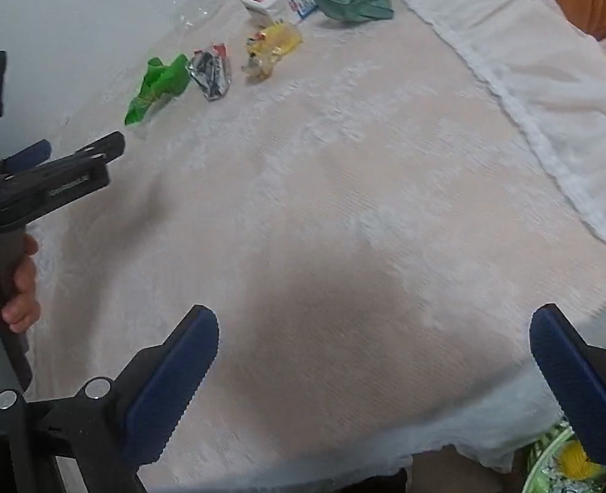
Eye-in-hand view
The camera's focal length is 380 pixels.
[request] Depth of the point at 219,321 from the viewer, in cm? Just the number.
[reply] 25.8
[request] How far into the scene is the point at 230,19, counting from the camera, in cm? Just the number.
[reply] 43.5
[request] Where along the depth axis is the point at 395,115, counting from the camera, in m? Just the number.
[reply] 0.252
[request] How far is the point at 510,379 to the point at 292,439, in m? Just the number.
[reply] 0.127
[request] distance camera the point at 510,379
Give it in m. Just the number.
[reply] 0.174
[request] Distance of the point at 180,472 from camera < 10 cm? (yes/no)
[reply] No.
